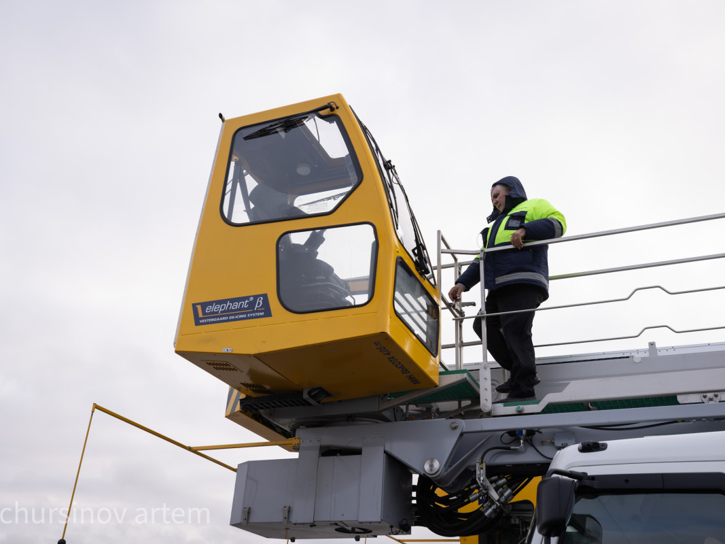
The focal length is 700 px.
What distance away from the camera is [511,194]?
20.8 ft

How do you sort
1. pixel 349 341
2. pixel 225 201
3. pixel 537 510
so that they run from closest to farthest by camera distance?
pixel 537 510 < pixel 349 341 < pixel 225 201

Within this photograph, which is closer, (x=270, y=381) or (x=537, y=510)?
(x=537, y=510)

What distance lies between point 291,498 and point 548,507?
258 cm

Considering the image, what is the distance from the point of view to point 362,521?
16.5 feet

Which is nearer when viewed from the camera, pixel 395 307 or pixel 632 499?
pixel 632 499

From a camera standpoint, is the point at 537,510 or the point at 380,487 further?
the point at 380,487

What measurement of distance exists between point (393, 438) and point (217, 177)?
8.34 ft

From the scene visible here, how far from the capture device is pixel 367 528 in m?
5.22

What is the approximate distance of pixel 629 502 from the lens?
3.41 metres

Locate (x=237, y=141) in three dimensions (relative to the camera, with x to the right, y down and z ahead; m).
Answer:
(-1.06, -1.10, 5.92)

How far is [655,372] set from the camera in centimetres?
496

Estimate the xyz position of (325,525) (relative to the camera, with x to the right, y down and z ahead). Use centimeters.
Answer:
(-28, 191, 528)

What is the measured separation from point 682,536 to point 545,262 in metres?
2.84

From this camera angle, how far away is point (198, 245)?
5.46 m

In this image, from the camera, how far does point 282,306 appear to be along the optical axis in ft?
16.2

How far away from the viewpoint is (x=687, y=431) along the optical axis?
4.65 m

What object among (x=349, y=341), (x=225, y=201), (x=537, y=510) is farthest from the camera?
(x=225, y=201)

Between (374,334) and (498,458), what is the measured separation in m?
1.39

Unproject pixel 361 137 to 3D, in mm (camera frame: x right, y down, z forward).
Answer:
(-6, -1059, 5492)

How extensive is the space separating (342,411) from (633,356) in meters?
2.28

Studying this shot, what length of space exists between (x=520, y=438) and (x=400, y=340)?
1148 millimetres

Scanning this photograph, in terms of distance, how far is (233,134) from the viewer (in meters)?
5.96
